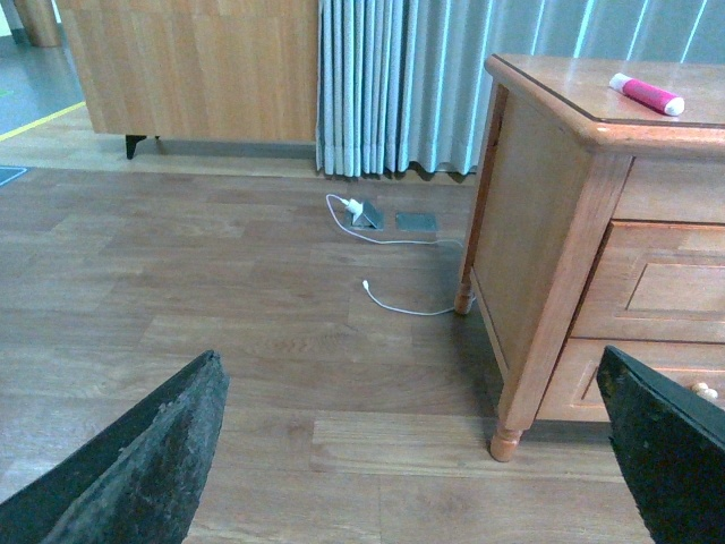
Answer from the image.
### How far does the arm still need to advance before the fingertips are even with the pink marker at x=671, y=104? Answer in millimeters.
~349 mm

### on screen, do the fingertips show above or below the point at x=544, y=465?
above

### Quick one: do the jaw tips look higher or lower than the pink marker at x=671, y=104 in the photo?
lower

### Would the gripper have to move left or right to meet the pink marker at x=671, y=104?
right

